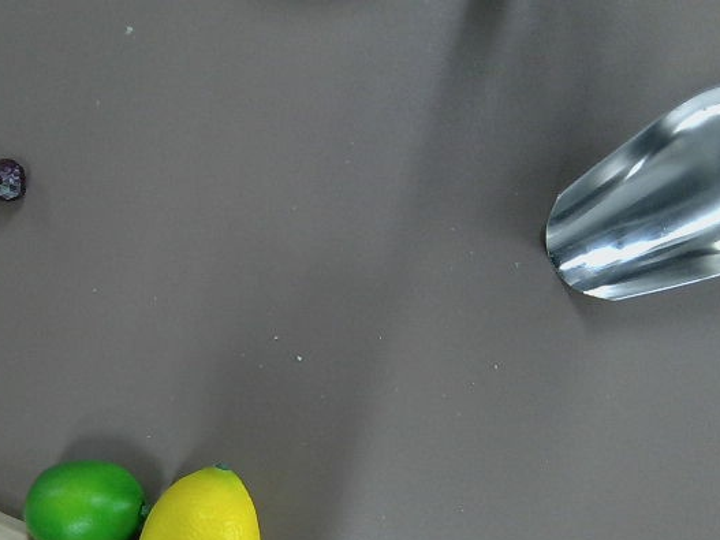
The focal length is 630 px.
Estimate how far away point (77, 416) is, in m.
0.41
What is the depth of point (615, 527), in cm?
36.5
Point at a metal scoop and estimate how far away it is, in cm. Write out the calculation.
Pixel: (660, 190)
Edge pixels: (638, 133), (676, 286)
Size in pixels = √((676 − 638)² + (286 − 133)²) = 158 px
Real size ≈ 8.8 cm
Distance from the camera = focal length × real size / size in pixels = 630 × 8.8 / 158 = 35.1 cm
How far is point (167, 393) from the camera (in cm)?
40.1
